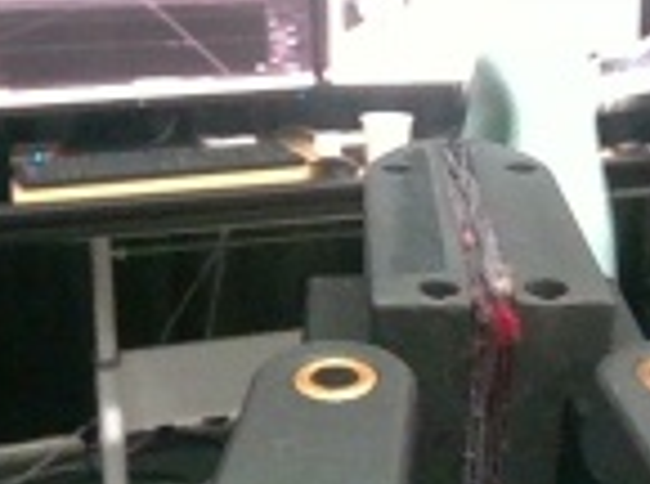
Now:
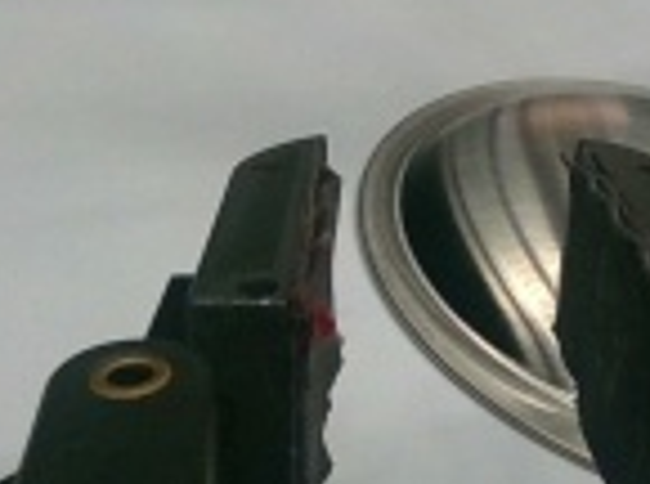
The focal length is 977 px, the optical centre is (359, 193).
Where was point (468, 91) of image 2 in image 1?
out of view
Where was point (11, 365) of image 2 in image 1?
out of view
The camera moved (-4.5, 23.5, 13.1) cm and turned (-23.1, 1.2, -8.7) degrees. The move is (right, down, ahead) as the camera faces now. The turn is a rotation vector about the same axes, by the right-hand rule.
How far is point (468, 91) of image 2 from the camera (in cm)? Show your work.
Same point in image 1: out of view, so can't triangulate
Depth ≈ 26.5 cm
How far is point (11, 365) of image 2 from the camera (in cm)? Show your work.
Same point in image 1: out of view, so can't triangulate
Depth ≈ 17.0 cm
